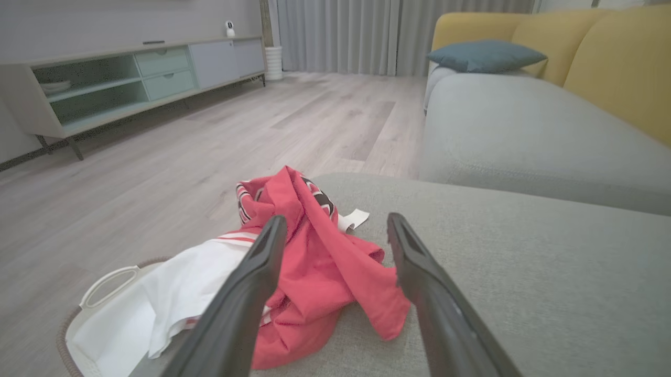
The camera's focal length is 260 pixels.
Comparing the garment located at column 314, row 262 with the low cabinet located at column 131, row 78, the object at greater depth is the low cabinet.
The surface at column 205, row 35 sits 2.38 meters from the camera.
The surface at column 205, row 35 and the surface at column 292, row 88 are 0.94 meters apart.
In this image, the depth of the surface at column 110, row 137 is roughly 1.64 meters.
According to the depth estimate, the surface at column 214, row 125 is 1.78 meters from the camera.
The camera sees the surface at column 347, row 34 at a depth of 3.32 meters.
